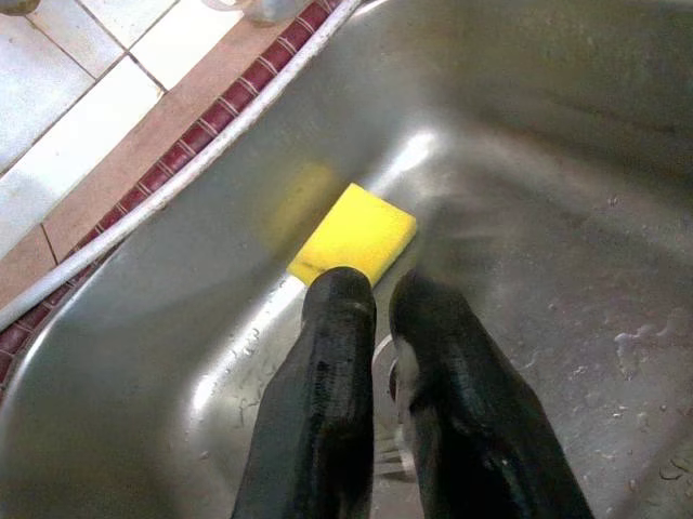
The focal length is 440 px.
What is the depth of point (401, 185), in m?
0.377
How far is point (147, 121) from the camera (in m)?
0.324
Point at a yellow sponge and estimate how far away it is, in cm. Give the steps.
Pixel: (364, 231)
Endpoints: (322, 222), (385, 270)
Size in the image = √((385 − 322)² + (270 − 222)²) = 79 px
Actual size ≈ 6.7 cm
Distance = focal length × actual size / size in the image = 440 × 6.7 / 79 = 37.3 cm
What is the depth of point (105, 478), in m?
0.277
